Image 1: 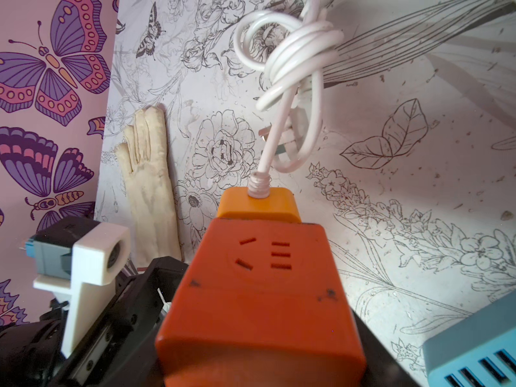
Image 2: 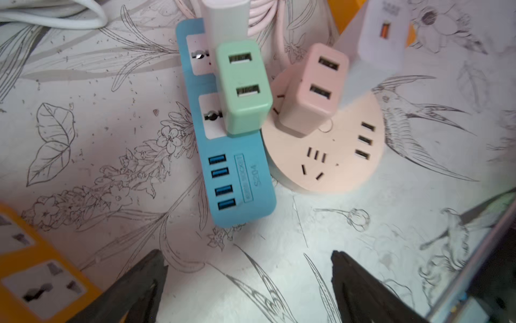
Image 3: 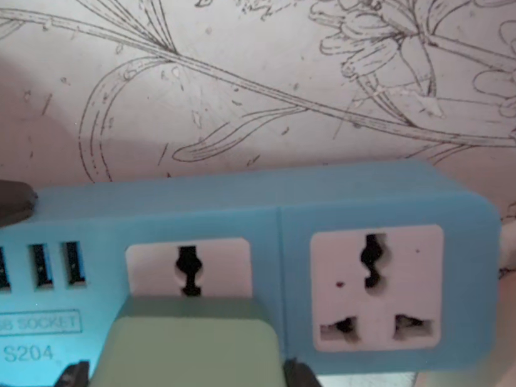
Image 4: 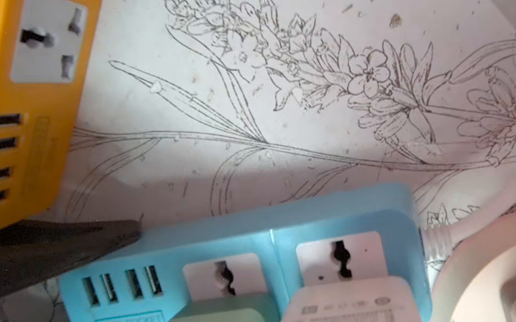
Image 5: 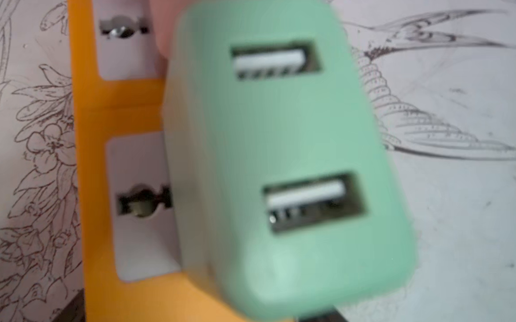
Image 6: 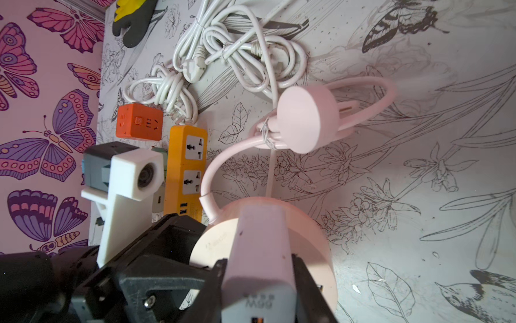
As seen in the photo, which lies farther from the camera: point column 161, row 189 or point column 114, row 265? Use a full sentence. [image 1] Of point column 161, row 189 and point column 114, row 265, the one with the larger depth is point column 161, row 189.
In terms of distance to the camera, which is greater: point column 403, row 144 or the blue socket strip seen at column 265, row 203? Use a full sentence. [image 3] Of point column 403, row 144 and the blue socket strip seen at column 265, row 203, the more remote from the camera is point column 403, row 144.
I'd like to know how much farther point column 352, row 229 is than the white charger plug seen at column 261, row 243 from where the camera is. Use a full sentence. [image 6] Point column 352, row 229 sits deeper in the scene than the white charger plug seen at column 261, row 243, by 11.5 centimetres.
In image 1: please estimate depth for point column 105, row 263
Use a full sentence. Relative to the camera, point column 105, row 263 sits at a depth of 13.5 centimetres.
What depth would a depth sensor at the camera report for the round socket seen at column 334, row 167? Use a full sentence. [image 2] Relative to the camera, the round socket seen at column 334, row 167 sits at a depth of 14.3 centimetres.
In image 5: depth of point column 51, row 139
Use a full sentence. Point column 51, row 139 has a depth from the camera of 10.6 centimetres.
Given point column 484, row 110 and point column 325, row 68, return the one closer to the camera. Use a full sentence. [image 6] Depth-wise, of point column 484, row 110 and point column 325, row 68, the nearer is point column 484, row 110.
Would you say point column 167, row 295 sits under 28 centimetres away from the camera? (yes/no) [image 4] Yes.
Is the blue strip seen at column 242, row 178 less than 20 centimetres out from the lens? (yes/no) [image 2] Yes.
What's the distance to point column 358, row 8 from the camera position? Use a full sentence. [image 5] The depth of point column 358, row 8 is 15.5 centimetres.
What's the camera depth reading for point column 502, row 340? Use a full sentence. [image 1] The depth of point column 502, row 340 is 12.4 centimetres.
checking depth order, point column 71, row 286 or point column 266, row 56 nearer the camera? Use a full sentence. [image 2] Depth-wise, of point column 71, row 286 and point column 266, row 56, the nearer is point column 71, row 286.
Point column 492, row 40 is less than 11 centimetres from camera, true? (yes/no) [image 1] No.
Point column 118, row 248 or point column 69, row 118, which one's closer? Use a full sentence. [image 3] The nearer to the camera, of point column 69, row 118 and point column 118, row 248, is point column 118, row 248.
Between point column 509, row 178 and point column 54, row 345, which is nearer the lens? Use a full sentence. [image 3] In the comparison between point column 54, row 345 and point column 509, row 178, the closer to the camera is point column 54, row 345.
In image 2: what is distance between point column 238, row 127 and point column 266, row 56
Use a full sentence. The estimated distance from point column 266, row 56 to point column 238, row 127 is 10.8 centimetres.
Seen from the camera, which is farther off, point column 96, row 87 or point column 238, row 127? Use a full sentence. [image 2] Of the pair point column 96, row 87 and point column 238, row 127, the one farther out is point column 96, row 87.
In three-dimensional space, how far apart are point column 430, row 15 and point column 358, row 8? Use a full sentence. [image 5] As the crow flies, point column 430, row 15 to point column 358, row 8 is 3.7 centimetres.
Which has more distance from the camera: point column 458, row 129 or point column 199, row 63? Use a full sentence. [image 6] From the camera's viewpoint, the farther of point column 199, row 63 and point column 458, row 129 is point column 199, row 63.
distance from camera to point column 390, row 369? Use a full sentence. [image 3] Measured from the camera, point column 390, row 369 is 12.1 centimetres away.
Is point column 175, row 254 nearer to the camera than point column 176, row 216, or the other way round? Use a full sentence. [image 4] Between point column 175, row 254 and point column 176, row 216, the nearer to the camera turns out to be point column 175, row 254.
